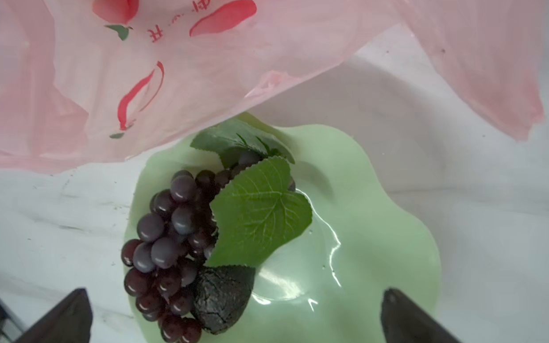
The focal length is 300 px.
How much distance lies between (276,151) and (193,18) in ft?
0.466

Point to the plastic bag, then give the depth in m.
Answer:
(234, 36), 0.244 m

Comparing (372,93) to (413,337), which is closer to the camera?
(413,337)

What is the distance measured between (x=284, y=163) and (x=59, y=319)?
0.141 metres

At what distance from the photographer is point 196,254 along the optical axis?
0.775 ft

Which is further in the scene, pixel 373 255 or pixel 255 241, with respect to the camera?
pixel 373 255

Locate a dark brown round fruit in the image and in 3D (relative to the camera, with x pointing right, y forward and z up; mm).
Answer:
(223, 298), at (-41, 234, -89)

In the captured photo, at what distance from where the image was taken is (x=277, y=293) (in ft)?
0.929

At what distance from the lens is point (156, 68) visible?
0.863 ft

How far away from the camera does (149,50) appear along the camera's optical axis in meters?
0.261

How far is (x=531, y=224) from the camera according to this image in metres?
0.235

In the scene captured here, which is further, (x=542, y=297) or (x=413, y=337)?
(x=542, y=297)

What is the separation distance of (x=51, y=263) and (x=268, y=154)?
0.317 m

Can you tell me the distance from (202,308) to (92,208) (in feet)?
0.571

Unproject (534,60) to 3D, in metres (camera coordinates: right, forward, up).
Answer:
(0.166, 0.213, 0.069)

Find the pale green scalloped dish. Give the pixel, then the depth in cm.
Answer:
(349,300), 27.1 cm

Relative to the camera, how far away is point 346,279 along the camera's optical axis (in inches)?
10.54

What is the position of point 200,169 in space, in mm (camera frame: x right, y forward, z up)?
(-59, 226, 2)

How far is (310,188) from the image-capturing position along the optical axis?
0.254 m

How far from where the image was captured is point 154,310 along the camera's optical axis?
21.7cm
